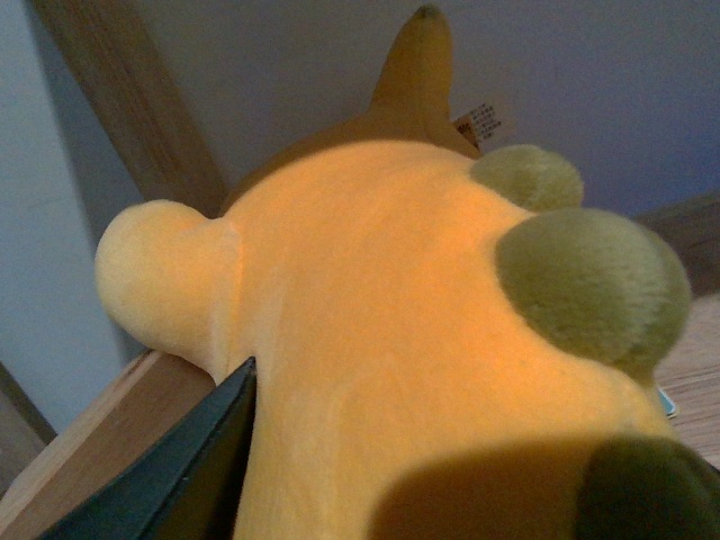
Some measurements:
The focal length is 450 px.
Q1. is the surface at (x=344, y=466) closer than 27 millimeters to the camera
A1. no

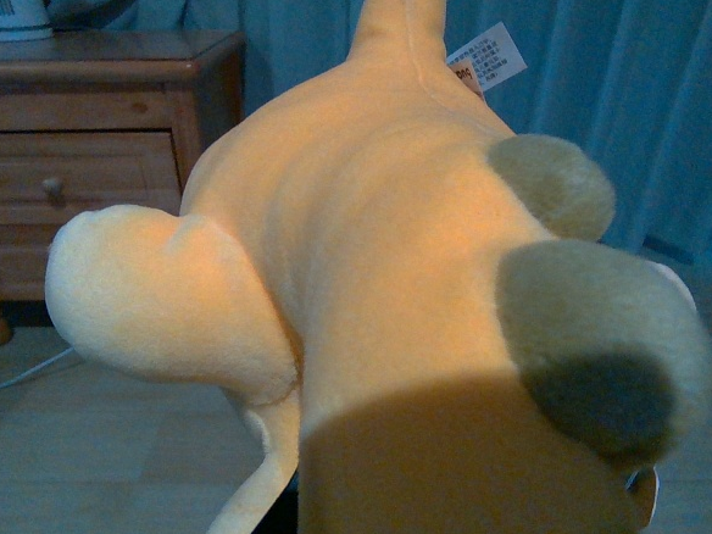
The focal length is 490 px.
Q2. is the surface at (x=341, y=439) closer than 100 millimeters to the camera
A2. yes

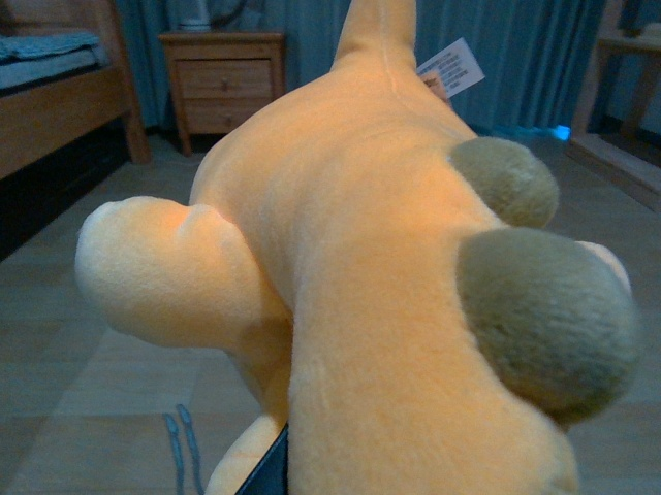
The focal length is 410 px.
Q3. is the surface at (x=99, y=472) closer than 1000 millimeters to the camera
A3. yes

